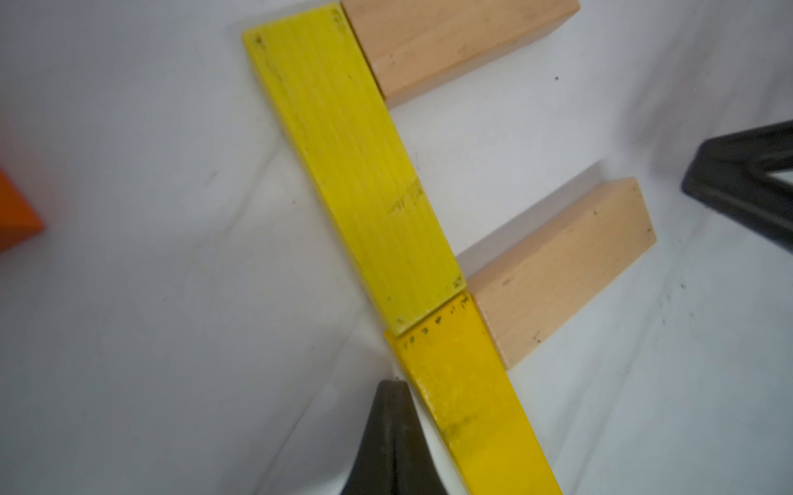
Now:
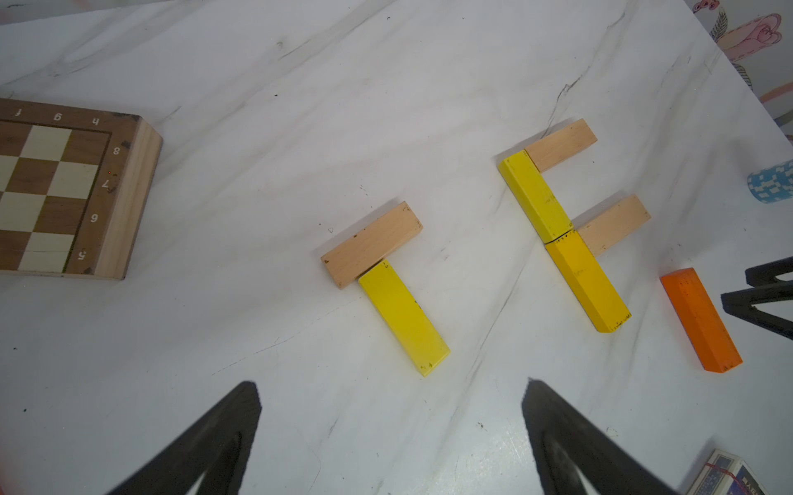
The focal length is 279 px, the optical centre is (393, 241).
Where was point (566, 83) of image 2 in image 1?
out of view
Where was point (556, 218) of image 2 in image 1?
[416, 263]
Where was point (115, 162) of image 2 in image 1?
out of view
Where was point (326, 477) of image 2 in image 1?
out of view
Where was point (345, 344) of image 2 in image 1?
out of view
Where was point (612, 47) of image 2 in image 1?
out of view
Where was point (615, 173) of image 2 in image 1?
[600, 114]
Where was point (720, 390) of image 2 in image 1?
out of view
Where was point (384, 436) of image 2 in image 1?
out of view
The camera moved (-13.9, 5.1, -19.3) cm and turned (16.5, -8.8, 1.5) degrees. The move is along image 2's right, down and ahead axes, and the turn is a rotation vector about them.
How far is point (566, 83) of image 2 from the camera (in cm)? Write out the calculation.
Same point in image 1: out of view, so can't triangulate
Depth by eye ≈ 33.9 cm
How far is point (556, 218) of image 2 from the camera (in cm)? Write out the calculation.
Same point in image 1: (416, 263)
Lens distortion: small
Corrected for the turn = (416, 263) rotated by (-16.5, 8.8, -1.5) degrees = (465, 349)
Disparity in y = 349 - 218 = 131 px
Pixels from centre = 349 - 241 = 108 px
Depth = (focal length · move down - pixels from centre · move ahead) / disparity = (279 · 5.1 - 108 · (-19.3)) / 131 = (1422.9 - (-2084.4)) / 131 = 3507.3 / 131 = 26.8 cm
